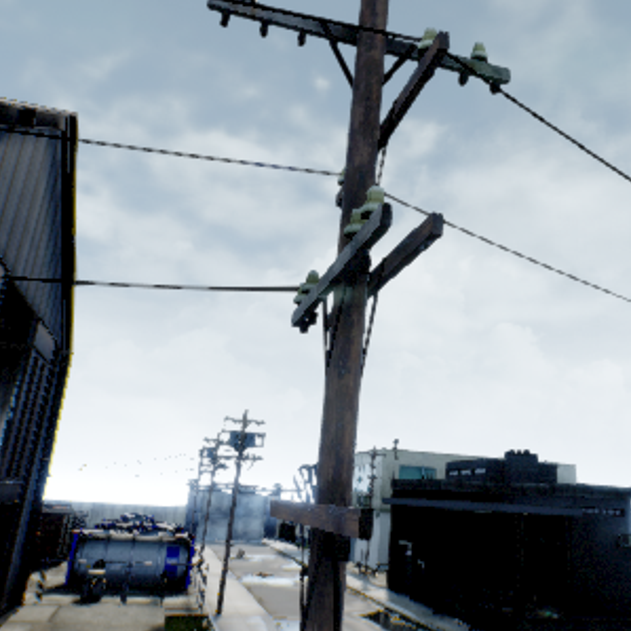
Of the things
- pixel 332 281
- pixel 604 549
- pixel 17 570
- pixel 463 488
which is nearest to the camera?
pixel 332 281

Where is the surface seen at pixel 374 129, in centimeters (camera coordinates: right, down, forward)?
(43, -129, 450)

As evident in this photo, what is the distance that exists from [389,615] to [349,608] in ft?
8.80

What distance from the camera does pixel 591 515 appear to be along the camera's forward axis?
34837 mm

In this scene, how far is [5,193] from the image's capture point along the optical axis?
727 inches

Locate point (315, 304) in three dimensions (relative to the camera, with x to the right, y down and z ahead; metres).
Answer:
(0.03, -0.10, 4.72)

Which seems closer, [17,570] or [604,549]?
[17,570]

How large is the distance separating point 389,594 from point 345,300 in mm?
46235

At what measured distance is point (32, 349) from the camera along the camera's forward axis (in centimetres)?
2466

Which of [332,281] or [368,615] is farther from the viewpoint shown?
[368,615]

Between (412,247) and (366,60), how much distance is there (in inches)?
72.4

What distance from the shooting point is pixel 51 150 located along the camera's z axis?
892 inches

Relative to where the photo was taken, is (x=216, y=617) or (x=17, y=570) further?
(x=216, y=617)

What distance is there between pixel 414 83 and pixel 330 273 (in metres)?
1.26

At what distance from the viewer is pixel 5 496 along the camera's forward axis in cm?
2532

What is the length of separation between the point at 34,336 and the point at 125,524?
32400mm

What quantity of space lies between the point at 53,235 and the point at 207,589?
27.3 metres

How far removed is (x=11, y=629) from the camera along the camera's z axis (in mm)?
27719

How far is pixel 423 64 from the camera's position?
3742mm

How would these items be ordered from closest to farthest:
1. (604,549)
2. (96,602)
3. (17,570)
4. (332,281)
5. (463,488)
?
(332,281)
(17,570)
(604,549)
(96,602)
(463,488)

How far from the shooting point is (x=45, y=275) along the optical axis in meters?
25.5

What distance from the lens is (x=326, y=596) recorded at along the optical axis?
3.79m

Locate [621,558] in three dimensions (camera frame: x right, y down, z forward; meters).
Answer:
(15.99, 12.29, 34.68)
